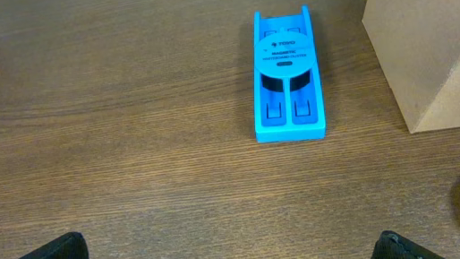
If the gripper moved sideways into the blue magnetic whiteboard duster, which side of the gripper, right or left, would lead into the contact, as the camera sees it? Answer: right
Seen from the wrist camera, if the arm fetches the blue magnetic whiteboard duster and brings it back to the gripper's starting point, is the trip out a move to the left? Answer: no
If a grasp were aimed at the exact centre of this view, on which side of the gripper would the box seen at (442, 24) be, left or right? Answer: right
